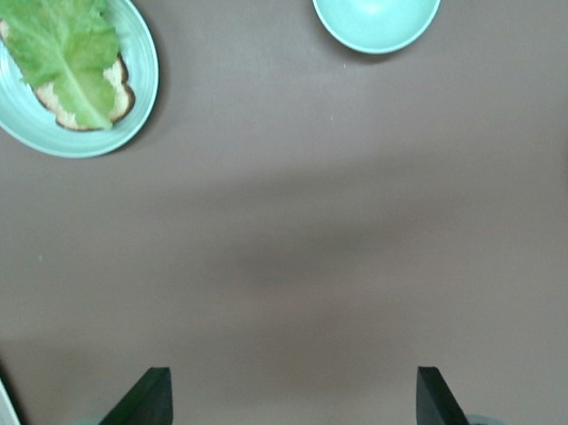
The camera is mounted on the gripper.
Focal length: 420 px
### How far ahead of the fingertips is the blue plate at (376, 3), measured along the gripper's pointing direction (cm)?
32.7

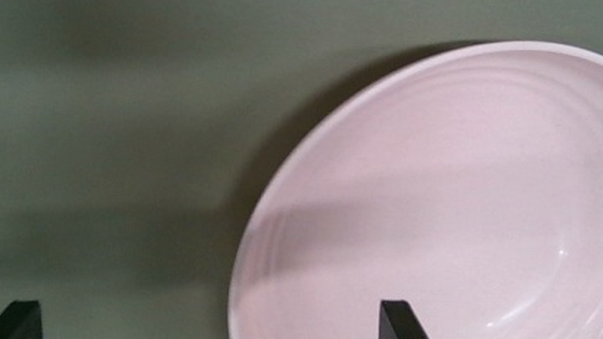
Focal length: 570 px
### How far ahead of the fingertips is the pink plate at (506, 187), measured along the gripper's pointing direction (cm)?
7.5

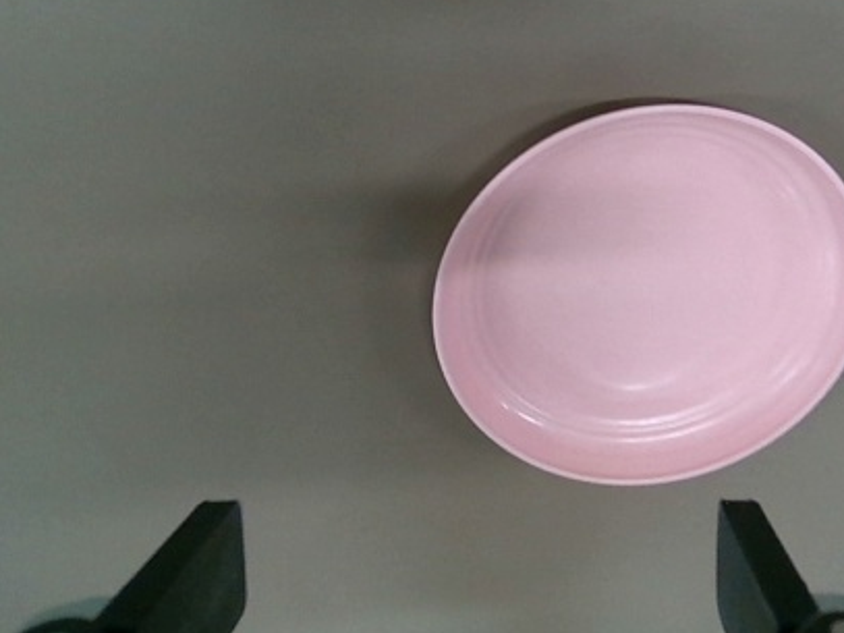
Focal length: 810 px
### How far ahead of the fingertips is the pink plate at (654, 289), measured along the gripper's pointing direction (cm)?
21.8

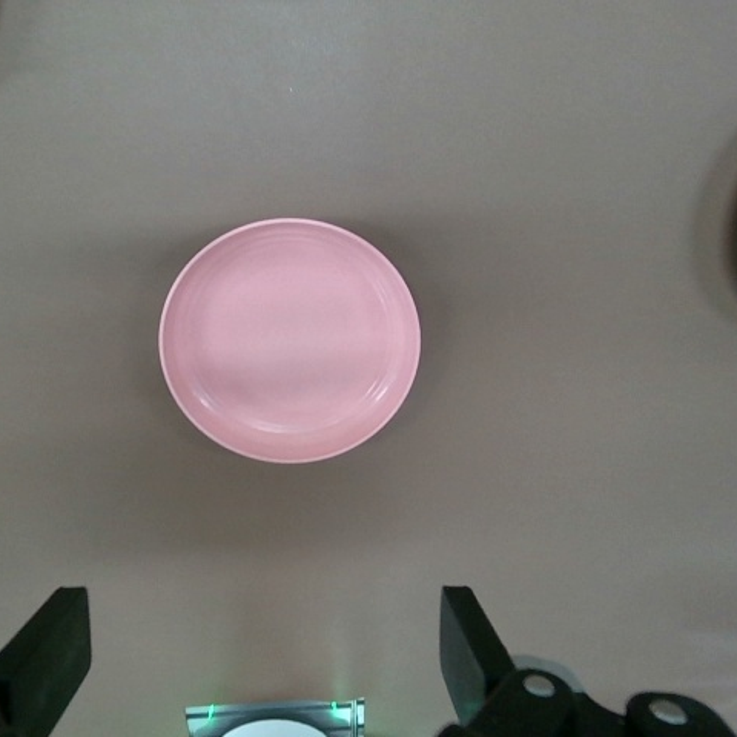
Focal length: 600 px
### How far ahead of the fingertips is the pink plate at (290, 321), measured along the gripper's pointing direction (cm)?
31.3

